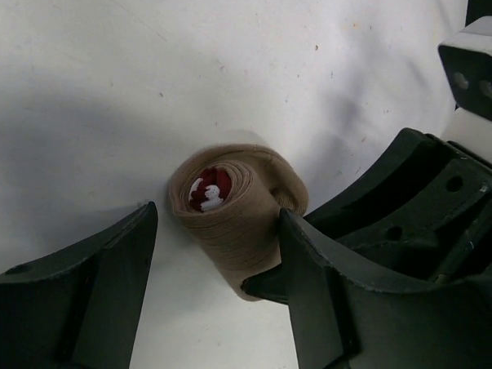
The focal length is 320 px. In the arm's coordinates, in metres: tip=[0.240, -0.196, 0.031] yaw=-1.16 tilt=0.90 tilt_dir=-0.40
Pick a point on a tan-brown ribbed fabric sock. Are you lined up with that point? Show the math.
Tan-brown ribbed fabric sock: pixel (235, 232)
Where the gripper would land, going straight down: (217, 213)
Gap right in the image ~ 0.006 m
Gap up in the image ~ -0.010 m
Image right, in the arm's axes = (cos(yaw), sin(yaw)) = (cos(-1.16), sin(-1.16)) = (0.399, -0.917)
Image up, in the arm's axes = (-sin(yaw), cos(yaw)) = (0.917, 0.399)
Move = gap right * image right + gap up * image up = 0.006 * (0.399, -0.917) + (-0.010) * (0.917, 0.399) = (-0.007, -0.009) m
Goal = tip + move = (0.240, -0.196) + (-0.007, -0.009) = (0.233, -0.205) m
Length of the move = sqrt((-0.007)**2 + (-0.009)**2) = 0.011 m
Lined up (within 0.02 m)? 0.011 < 0.02, so yes
